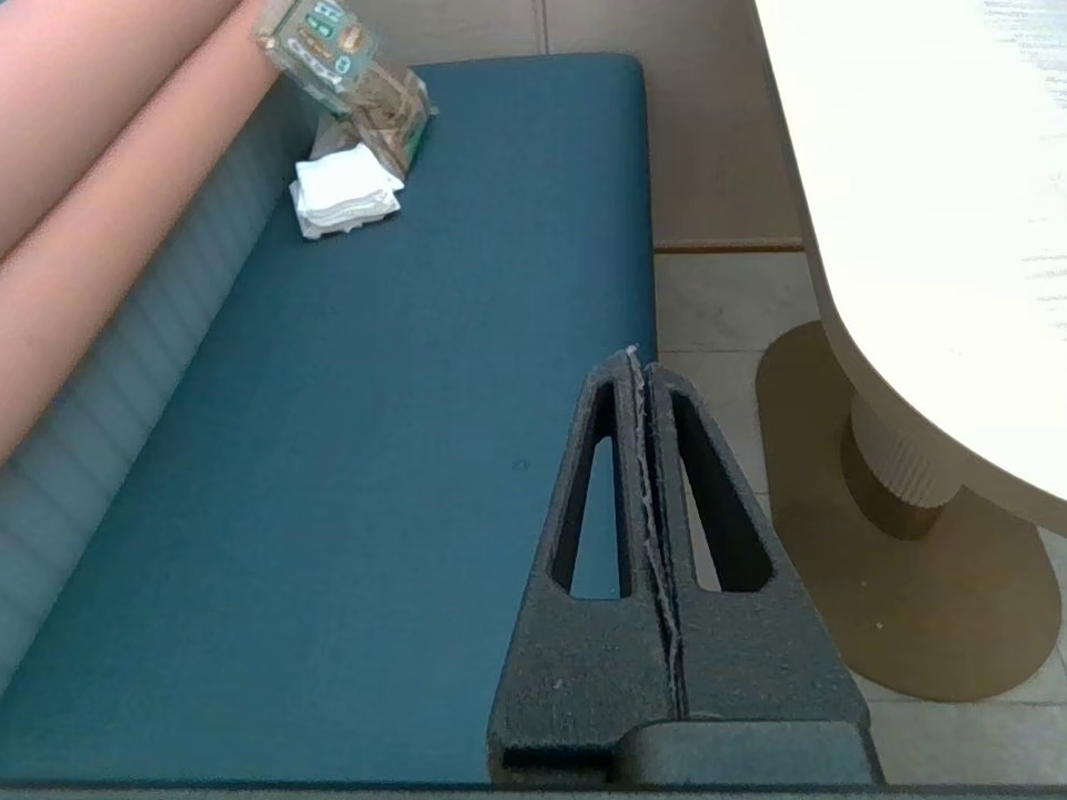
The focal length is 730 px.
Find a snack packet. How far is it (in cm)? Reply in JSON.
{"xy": [343, 68], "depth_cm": 97.4}
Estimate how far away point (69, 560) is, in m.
0.645
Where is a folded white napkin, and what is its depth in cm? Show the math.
Position in the image: (343, 193)
Edges: (295, 205), (395, 175)
Size in pixels = sqrt((395 - 295)^2 + (205 - 175)^2) = 104 px
Physical size: about 14.6 cm
Depth = focal length * physical size / size in pixels = 730 * 14.6 / 104 = 102.5 cm
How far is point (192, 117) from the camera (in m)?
0.763
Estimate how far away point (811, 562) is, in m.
1.101
